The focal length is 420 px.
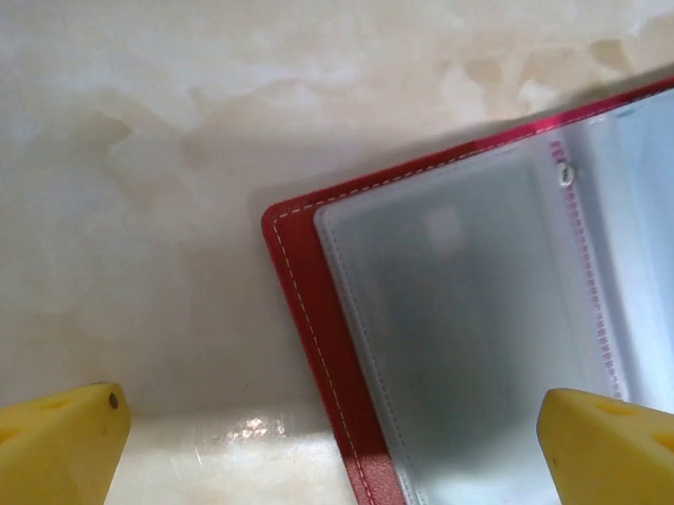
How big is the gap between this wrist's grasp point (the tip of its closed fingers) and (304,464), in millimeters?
30

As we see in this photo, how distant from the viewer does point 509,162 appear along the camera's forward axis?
0.11 meters

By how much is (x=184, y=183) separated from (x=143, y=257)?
0.068ft

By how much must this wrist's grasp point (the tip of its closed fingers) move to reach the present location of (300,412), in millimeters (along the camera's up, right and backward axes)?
(-8, -9, -17)

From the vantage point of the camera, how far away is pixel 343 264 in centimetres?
10.8

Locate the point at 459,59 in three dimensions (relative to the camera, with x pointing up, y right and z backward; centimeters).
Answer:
(5.1, 3.4, -10.7)

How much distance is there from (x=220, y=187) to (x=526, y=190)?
81 mm

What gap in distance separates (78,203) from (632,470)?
0.12 metres

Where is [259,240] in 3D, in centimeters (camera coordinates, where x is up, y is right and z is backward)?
(0.4, -1.8, -10.5)

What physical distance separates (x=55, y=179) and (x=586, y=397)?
0.13 m

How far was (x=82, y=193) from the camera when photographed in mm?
98

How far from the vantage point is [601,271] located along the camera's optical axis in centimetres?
11.5

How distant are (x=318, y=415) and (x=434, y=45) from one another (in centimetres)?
10.2

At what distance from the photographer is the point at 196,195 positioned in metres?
0.10

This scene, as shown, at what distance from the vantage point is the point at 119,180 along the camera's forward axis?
99mm

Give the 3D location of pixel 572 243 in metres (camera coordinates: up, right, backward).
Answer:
(0.003, 0.068, -0.115)

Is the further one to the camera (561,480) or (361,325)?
(361,325)

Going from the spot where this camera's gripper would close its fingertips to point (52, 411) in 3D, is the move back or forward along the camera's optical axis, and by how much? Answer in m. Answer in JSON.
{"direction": "back", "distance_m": 0.019}

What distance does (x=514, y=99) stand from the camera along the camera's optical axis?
0.361 feet

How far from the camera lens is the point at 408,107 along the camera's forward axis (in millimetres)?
106

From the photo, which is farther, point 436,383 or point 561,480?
point 436,383

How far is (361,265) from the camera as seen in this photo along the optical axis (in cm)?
10.8

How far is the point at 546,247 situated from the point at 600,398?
4.4cm

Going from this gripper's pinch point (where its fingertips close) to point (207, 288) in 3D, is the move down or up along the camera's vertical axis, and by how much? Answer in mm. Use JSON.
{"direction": "up", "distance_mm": 26}

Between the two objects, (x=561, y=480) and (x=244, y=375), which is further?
(x=244, y=375)
